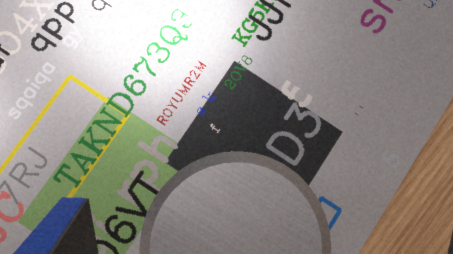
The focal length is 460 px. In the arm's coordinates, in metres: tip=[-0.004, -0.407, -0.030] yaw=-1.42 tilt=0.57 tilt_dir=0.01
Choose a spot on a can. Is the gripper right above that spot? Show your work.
Can: at (235, 249)
Where the gripper would land: (263, 223)
Gap right in the image ~ -0.008 m
Gap up in the image ~ -0.009 m
Image right, in the arm's axes = (cos(yaw), sin(yaw)) = (cos(-1.42), sin(-1.42)) = (0.150, -0.989)
Image up, in the arm's axes = (-sin(yaw), cos(yaw)) = (0.989, 0.150)
Move = gap right * image right + gap up * image up = -0.008 * (0.150, -0.989) + (-0.009) * (0.989, 0.150) = (-0.010, 0.007) m
Goal = tip + move = (-0.004, -0.407) + (-0.010, 0.007) = (-0.014, -0.400) m
Distance to move = sqrt((-0.010)**2 + 0.007**2) = 0.012 m
Lined up (within 0.02 m)? 0.012 < 0.02, so yes
